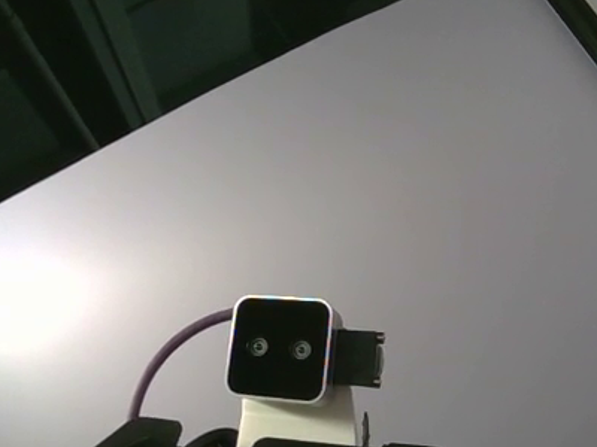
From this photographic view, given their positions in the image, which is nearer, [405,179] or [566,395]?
[566,395]

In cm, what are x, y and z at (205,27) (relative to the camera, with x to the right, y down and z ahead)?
(-40.1, -83.9, 285.2)

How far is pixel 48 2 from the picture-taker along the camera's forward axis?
2255 millimetres

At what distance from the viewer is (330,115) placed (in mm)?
901

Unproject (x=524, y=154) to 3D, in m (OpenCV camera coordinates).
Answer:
(0.310, -0.094, 0.891)

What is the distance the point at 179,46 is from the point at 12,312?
2.273 m

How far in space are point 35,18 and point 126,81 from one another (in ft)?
1.779

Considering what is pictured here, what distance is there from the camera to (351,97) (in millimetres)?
911

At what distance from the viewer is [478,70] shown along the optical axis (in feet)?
3.063

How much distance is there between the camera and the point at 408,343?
799 mm

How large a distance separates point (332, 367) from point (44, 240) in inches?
26.78

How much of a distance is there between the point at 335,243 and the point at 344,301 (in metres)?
0.077

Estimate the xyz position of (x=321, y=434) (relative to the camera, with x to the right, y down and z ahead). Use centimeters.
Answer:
(0.9, 7.9, 23.6)

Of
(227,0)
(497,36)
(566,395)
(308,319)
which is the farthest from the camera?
(227,0)

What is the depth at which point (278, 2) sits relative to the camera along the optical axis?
115.91 inches

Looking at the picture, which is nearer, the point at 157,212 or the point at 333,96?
the point at 157,212

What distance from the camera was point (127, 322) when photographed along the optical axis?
0.801m

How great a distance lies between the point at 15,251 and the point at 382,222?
0.476m

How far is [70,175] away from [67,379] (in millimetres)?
271

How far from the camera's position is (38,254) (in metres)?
0.829

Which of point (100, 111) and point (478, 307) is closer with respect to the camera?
point (478, 307)

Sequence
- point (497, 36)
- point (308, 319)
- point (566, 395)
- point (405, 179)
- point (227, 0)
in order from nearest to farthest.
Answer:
1. point (308, 319)
2. point (566, 395)
3. point (405, 179)
4. point (497, 36)
5. point (227, 0)

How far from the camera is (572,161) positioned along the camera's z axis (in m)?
0.891
